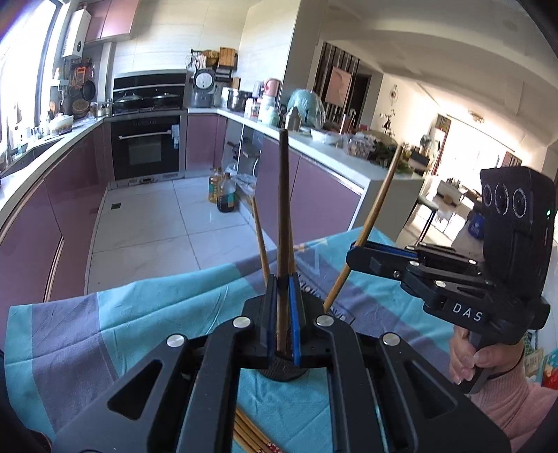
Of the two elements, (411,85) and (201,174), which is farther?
(411,85)

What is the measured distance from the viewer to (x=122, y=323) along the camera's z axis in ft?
0.70

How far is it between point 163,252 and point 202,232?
34.4 centimetres

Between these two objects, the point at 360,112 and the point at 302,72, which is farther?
the point at 360,112

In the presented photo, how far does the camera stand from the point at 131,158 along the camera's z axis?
1.73m

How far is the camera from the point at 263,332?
0.239ft

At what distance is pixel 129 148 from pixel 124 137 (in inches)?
5.16

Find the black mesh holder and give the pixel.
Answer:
(284,371)

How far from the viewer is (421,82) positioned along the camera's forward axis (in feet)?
8.54

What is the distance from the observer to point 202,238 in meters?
1.47

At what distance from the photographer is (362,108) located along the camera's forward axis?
11.818 feet

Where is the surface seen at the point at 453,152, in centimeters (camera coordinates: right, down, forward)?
(383.4, -158.6, 338.5)

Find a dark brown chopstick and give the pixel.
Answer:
(283, 209)

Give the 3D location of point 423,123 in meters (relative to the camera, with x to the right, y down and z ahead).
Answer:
(3.478, -2.427, 3.911)

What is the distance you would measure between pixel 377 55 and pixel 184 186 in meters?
3.55

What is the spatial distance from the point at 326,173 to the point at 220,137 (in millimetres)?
1618

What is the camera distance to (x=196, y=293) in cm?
29.3

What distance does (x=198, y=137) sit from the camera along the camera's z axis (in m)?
2.00

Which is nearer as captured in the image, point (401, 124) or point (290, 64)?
point (290, 64)
